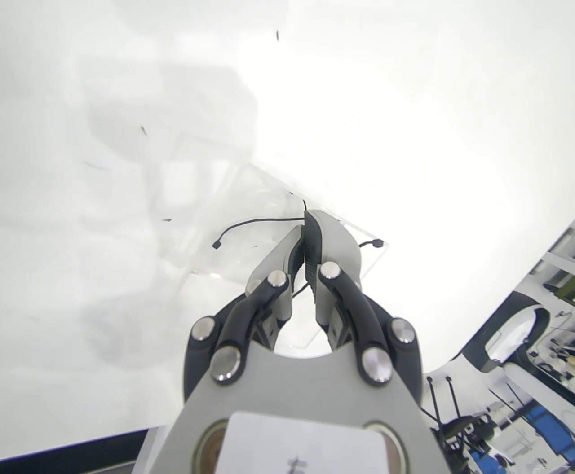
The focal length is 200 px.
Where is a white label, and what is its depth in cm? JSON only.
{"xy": [306, 443], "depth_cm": 4.8}
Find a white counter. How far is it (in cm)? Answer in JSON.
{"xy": [112, 292], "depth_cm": 12.4}
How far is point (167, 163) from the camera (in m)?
0.104
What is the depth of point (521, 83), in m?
0.144
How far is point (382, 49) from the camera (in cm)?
11.0
